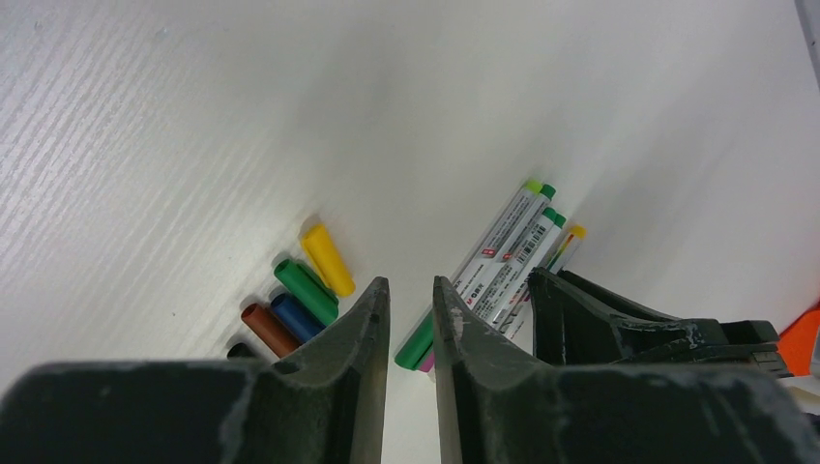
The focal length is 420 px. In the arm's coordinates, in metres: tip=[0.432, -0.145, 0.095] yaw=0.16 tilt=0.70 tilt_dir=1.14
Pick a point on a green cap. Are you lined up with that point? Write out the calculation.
Green cap: pixel (534, 186)
Spot straight below the gripper: (345, 225)
Gap right in the image ≈ 0.118 m
Gap up in the image ≈ 0.011 m
Image right, in the arm's axes = (cos(yaw), sin(yaw)) = (cos(0.16), sin(0.16)) = (0.987, 0.159)
Image up, in the arm's axes = (-sin(yaw), cos(yaw)) = (-0.159, 0.987)
Move = gap right · image right + gap up · image up = 0.118 · (0.987, 0.159) + 0.011 · (-0.159, 0.987) = (0.115, 0.030) m
Goal = tip + move = (0.432, -0.145) + (0.115, 0.030) = (0.547, -0.115) m
Distance to move = √(0.115² + 0.030²) = 0.119 m
Lined up (within 0.02 m)? 0.119 ≥ 0.02, so no
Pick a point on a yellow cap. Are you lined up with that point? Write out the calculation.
Yellow cap: pixel (317, 244)
Spot straight below the gripper: (345, 225)
Gap right in the image ≈ -0.018 m
Gap up in the image ≈ -0.005 m
Image right, in the arm's axes = (cos(yaw), sin(yaw)) = (cos(0.16), sin(0.16)) = (0.987, 0.159)
Image up, in the arm's axes = (-sin(yaw), cos(yaw)) = (-0.159, 0.987)
Move = gap right · image right + gap up · image up = -0.018 · (0.987, 0.159) + (-0.005) · (-0.159, 0.987) = (-0.017, -0.008) m
Goal = tip + move = (0.432, -0.145) + (-0.017, -0.008) = (0.415, -0.153) m
Distance to move = √((-0.017)² + (-0.008)²) = 0.019 m
Lined up (within 0.02 m)? 0.019 < 0.02, so yes
